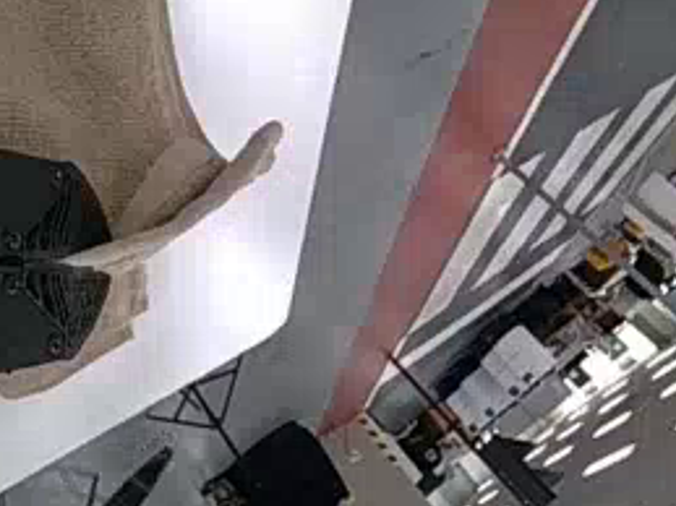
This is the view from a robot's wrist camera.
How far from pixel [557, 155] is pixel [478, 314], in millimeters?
It's about 3092mm.
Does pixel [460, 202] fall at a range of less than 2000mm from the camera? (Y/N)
N
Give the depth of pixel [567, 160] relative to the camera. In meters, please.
That's 4.719m.
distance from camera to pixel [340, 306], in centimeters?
Approximately 389.3cm.
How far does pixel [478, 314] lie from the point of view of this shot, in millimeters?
Looks like 7131mm.
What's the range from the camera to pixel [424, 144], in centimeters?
289.0cm, roughly.
